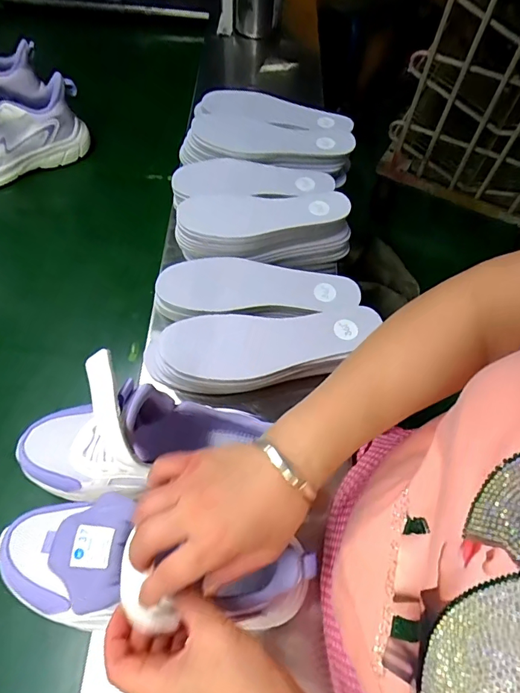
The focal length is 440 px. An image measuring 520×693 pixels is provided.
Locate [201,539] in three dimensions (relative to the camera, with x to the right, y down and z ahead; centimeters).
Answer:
(-3.4, 11.2, 25.5)

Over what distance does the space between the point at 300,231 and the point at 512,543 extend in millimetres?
448

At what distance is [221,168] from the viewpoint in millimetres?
597

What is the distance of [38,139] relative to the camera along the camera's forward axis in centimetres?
66.7

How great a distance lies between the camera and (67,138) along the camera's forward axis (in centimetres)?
70.0

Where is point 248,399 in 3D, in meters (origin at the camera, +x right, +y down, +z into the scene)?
(-0.013, 0.061, 0.498)

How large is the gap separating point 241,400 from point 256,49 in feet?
2.817

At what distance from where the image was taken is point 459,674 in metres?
0.158

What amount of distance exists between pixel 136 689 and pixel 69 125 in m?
0.743

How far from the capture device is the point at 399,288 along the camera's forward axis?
3.811 feet

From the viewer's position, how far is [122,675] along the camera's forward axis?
263 mm

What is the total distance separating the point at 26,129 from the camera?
657 millimetres

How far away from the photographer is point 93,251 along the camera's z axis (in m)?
0.666

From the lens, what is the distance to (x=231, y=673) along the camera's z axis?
24.4cm

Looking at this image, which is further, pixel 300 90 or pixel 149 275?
pixel 300 90

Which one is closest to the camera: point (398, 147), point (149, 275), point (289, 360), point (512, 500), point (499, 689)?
point (499, 689)

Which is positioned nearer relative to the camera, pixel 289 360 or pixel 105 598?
pixel 105 598

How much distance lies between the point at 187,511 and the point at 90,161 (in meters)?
0.686

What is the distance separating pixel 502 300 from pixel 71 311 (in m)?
0.531

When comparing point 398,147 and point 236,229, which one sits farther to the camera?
point 398,147

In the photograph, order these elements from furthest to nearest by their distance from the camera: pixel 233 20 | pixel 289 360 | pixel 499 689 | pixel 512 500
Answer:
pixel 233 20
pixel 289 360
pixel 512 500
pixel 499 689

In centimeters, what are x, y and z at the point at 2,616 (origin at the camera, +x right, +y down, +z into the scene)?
(-23.8, 24.9, 40.4)

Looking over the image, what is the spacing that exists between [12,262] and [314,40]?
0.897 m
